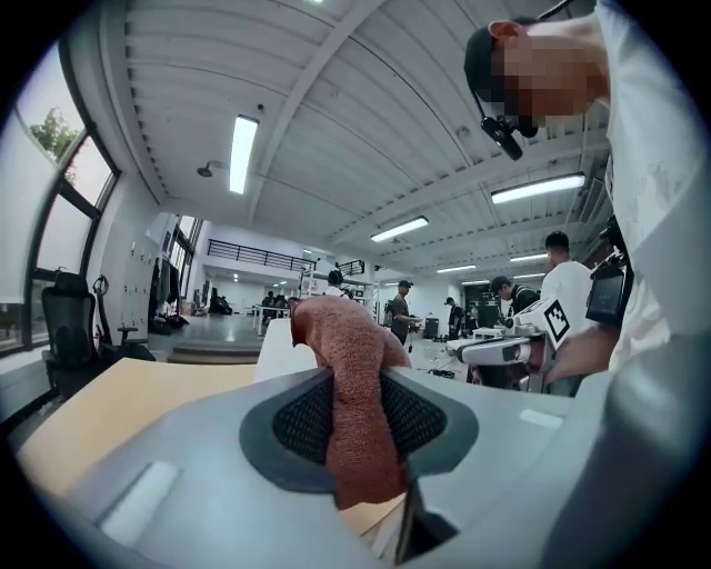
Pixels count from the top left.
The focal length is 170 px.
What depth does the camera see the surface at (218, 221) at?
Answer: about 258.7 centimeters
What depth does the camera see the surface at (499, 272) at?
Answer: about 407.1 centimeters
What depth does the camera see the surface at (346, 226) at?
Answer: about 350.8 centimeters
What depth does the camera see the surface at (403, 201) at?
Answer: about 238.9 centimeters
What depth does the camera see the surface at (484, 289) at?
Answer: about 430.7 centimeters
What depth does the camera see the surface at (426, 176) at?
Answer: about 188.1 centimeters
